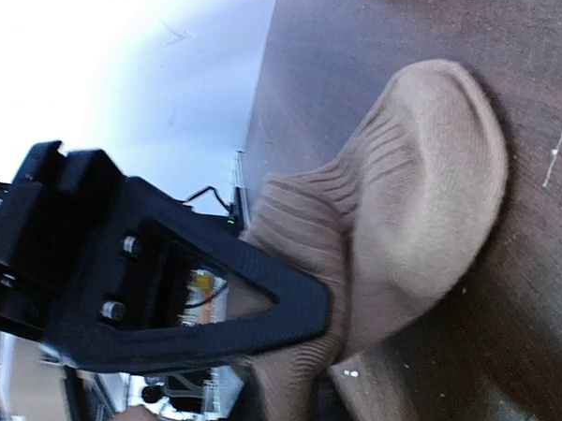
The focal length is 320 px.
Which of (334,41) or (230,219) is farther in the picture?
(230,219)

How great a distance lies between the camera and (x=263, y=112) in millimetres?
399

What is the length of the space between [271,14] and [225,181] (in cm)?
35.2

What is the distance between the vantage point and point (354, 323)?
9.1 centimetres

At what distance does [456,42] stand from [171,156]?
60.4 centimetres

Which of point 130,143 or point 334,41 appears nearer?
point 334,41

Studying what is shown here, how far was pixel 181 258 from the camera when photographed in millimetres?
121

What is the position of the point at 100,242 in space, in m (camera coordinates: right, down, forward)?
(-0.058, 0.010, 0.091)

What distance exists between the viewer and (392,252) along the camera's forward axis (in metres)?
0.085

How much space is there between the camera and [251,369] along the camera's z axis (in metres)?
0.079

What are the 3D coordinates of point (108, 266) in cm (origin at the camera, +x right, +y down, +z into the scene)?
(-5.4, 1.7, 8.8)

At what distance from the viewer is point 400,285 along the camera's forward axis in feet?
0.277

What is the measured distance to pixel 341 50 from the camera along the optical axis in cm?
17.4

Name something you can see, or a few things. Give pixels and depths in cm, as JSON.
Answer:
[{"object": "tan ribbed sock", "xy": [421, 195], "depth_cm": 8.1}]

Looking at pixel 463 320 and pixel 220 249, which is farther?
pixel 220 249

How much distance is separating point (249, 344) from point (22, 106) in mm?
712

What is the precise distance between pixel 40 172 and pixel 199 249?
0.190ft

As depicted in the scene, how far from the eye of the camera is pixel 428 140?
78 millimetres
